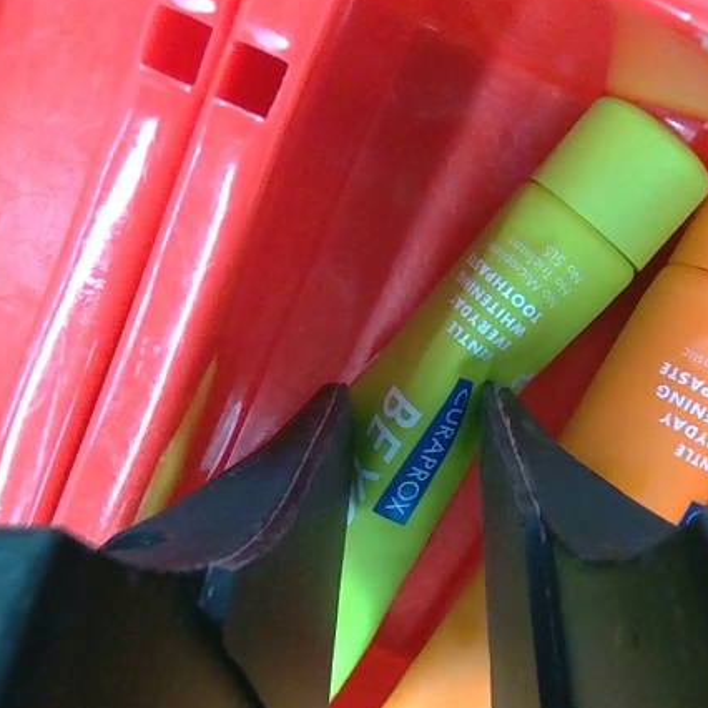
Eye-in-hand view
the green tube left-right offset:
41 mm to the right.
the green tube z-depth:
127 mm.
